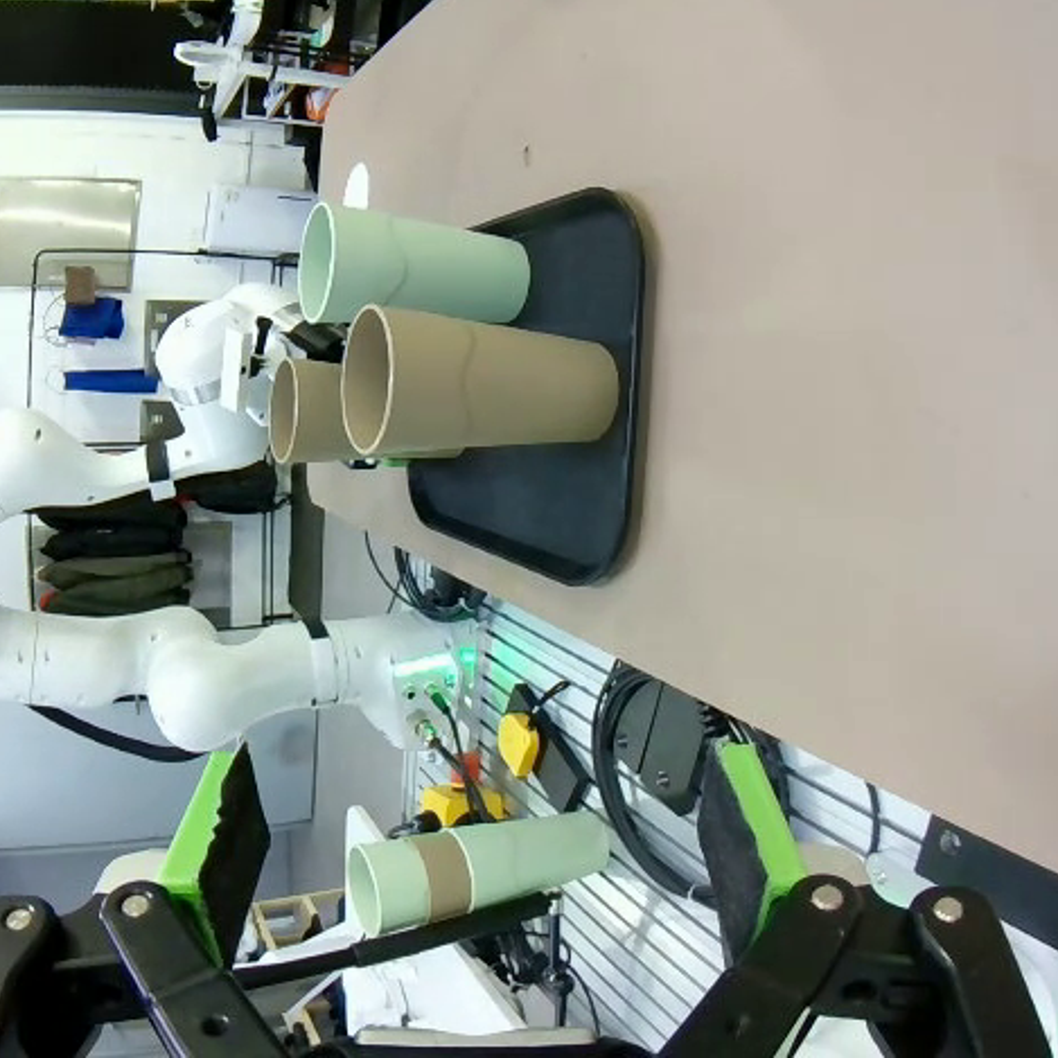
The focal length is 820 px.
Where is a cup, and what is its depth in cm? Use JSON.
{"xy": [362, 256], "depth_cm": 51.7}
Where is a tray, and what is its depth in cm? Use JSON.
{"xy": [549, 506], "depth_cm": 58.1}
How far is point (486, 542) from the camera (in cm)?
65.3
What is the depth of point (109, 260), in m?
3.892
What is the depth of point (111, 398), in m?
4.004
